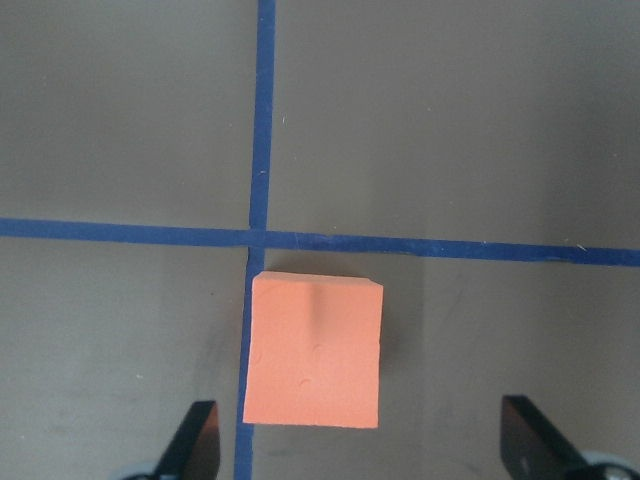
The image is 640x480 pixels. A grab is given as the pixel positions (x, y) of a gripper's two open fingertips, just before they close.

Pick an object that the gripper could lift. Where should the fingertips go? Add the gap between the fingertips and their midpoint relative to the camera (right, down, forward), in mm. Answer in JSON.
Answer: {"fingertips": [[233, 336], [392, 342]], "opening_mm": 79, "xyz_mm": [-4, 49, 230]}

